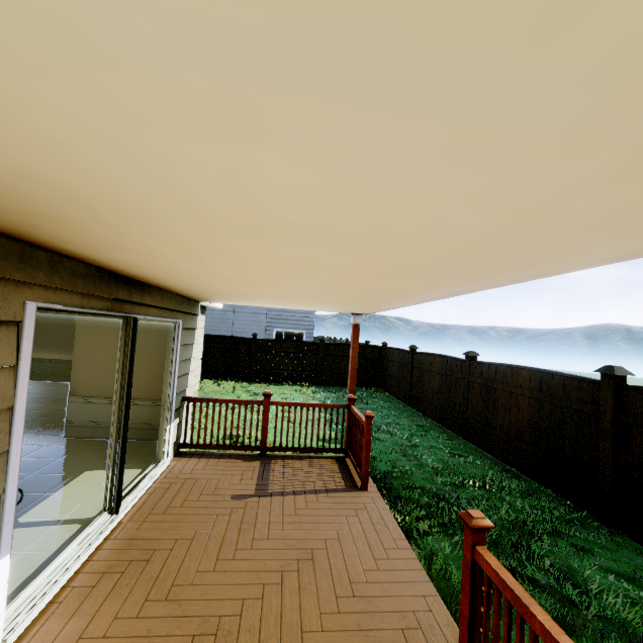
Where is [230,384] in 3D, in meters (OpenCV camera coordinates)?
(-3.89, 2.68, 13.75)

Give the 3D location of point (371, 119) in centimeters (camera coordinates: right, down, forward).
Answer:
(10, -40, 64)

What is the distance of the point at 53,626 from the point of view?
2149mm

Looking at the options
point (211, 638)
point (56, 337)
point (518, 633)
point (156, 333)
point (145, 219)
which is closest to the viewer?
point (145, 219)

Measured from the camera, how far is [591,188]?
85 centimetres

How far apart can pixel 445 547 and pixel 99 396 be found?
18.9ft

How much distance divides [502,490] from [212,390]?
32.4 ft

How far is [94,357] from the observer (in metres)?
5.61

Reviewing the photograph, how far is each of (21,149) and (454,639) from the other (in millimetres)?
3474

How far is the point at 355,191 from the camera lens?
0.96 m

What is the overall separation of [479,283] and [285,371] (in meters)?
13.4

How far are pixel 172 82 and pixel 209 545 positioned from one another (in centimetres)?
363

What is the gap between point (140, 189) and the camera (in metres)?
1.06

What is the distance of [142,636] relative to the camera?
2.12m

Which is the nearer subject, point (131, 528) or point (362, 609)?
point (362, 609)

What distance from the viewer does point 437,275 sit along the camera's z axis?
209cm

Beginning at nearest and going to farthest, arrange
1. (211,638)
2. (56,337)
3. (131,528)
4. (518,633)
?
(518,633) < (211,638) < (131,528) < (56,337)

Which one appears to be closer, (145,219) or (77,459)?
(145,219)

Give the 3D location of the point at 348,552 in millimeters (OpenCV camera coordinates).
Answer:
(256, 2204, 3089)

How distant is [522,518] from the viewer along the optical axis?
181 inches

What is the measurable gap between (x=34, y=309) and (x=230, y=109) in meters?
2.16

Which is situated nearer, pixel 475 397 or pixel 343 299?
pixel 343 299

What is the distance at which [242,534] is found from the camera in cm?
325
